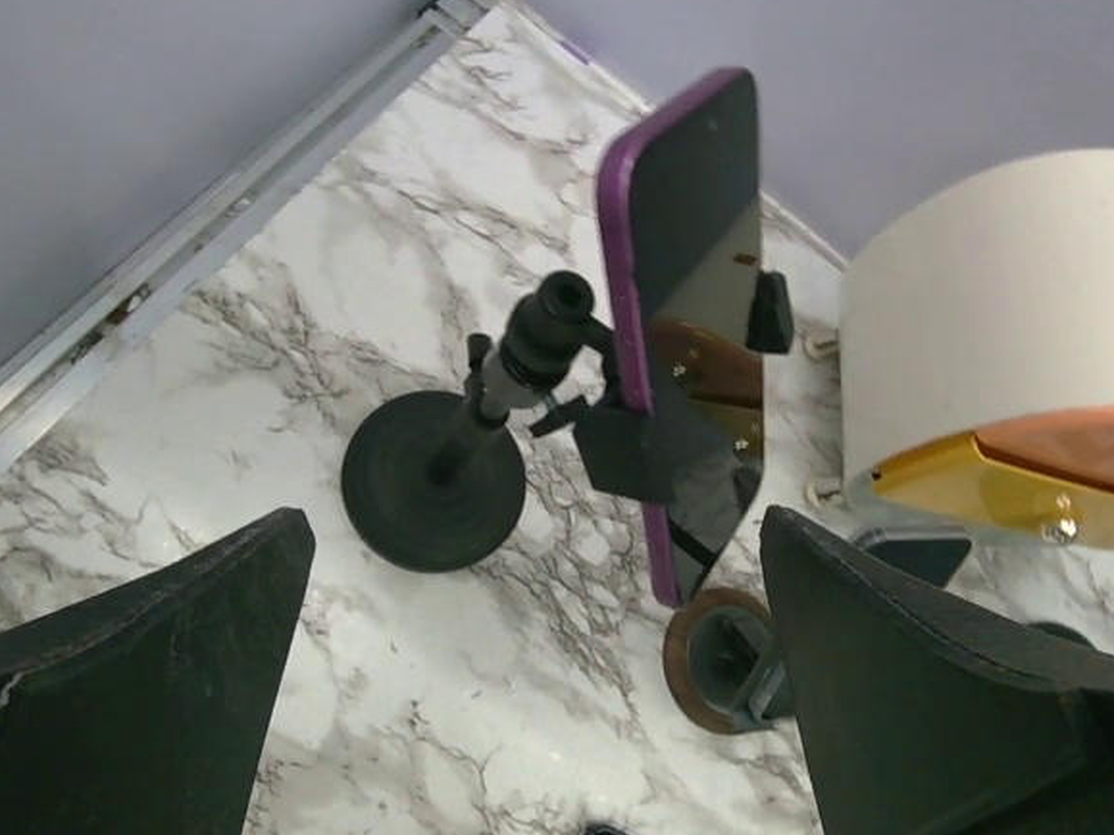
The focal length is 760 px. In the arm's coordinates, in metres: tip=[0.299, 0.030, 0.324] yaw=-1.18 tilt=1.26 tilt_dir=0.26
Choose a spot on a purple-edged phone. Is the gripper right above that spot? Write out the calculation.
Purple-edged phone: pixel (682, 174)
Spot straight below the gripper: (342, 646)
Offset right in the picture ≈ 0.024 m
Offset up in the picture ≈ 0.078 m
Picture right, in the arm's axes = (cos(yaw), sin(yaw)) = (cos(-1.18), sin(-1.18)) = (0.381, -0.925)
Picture up, in the arm's axes = (-sin(yaw), cos(yaw)) = (0.925, 0.381)
Move = offset right × picture right + offset up × picture up = 0.024 × (0.381, -0.925) + 0.078 × (0.925, 0.381) = (0.081, 0.008) m
Goal = tip + move = (0.299, 0.030) + (0.081, 0.008) = (0.380, 0.038) m
Distance to move = √(0.081² + 0.008²) = 0.081 m
Lined up (within 0.02 m)? 0.081 ≥ 0.02, so no
